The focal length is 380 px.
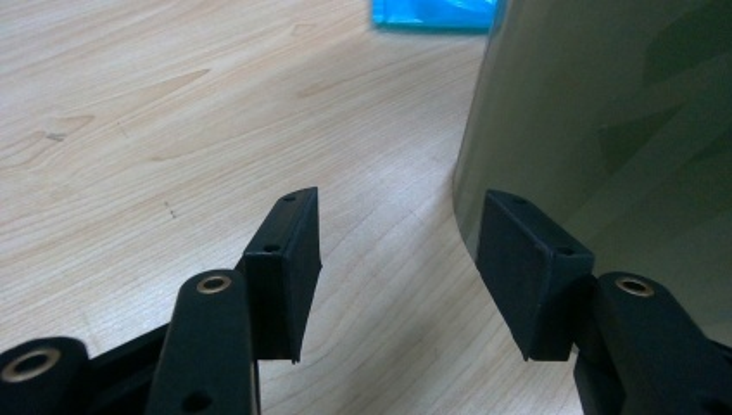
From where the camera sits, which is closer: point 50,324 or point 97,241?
point 50,324

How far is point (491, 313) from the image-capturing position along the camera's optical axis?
0.170m

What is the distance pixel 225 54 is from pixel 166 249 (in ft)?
0.470

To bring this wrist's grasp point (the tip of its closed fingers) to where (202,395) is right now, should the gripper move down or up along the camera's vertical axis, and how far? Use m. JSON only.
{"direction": "down", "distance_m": 0.017}

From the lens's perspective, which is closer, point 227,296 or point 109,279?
point 227,296

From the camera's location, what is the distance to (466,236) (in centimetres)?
18.3

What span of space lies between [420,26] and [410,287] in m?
0.198

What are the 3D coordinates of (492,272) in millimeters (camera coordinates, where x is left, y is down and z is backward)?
(-32, 16, -95)

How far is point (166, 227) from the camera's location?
7.25 inches

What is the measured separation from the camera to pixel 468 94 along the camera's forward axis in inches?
9.55

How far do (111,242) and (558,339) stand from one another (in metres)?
0.191

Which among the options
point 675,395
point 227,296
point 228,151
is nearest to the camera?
point 675,395

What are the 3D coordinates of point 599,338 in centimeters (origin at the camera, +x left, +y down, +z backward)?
(-4.2, 2.3, -6.7)

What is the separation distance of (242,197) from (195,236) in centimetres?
2.9

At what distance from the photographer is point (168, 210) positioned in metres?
0.189

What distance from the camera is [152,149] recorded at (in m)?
0.208

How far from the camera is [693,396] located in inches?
1.86

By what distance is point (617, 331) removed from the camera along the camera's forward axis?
0.060 metres

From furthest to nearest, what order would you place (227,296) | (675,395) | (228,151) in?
(228,151)
(227,296)
(675,395)

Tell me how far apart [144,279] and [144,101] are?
0.117m

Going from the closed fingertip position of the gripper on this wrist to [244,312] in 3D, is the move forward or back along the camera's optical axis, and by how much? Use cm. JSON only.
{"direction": "back", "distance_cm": 4.9}

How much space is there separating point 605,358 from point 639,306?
0.036 feet

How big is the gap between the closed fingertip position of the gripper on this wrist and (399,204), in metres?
0.084

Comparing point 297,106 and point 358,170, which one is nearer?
point 358,170

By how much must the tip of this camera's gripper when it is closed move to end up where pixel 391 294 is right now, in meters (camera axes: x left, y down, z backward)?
(-0.002, 0.032, -0.059)

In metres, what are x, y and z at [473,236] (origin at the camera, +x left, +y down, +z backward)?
(-0.051, 0.013, -0.177)

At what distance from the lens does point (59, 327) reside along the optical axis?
6.22 inches
